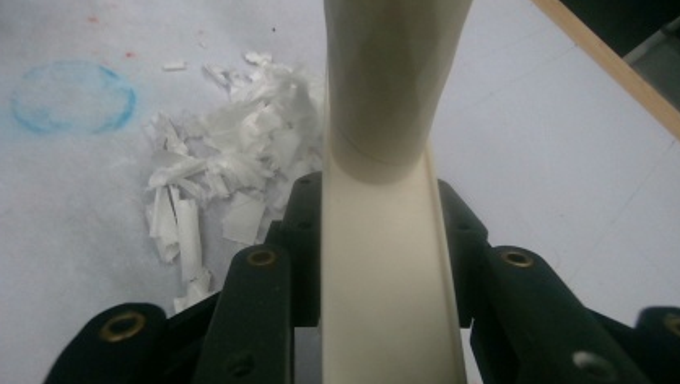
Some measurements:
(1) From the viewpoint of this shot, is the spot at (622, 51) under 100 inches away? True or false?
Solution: true
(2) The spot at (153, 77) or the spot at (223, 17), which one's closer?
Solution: the spot at (153, 77)
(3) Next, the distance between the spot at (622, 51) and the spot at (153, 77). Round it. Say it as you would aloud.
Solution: sixty-six inches
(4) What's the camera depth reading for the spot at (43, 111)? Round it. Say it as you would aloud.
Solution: six inches
